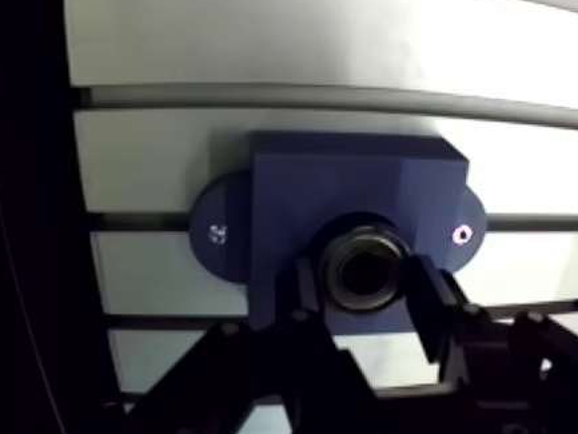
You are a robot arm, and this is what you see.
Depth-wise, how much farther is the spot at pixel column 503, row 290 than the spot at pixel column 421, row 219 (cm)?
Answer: 5.1 cm
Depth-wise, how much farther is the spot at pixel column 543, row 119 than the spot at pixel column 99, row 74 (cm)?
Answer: 3.3 cm
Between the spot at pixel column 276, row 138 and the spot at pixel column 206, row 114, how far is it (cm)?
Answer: 2.7 cm
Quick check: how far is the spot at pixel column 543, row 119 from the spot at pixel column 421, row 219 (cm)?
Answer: 8.0 cm
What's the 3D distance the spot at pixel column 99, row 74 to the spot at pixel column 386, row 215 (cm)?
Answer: 11.2 cm
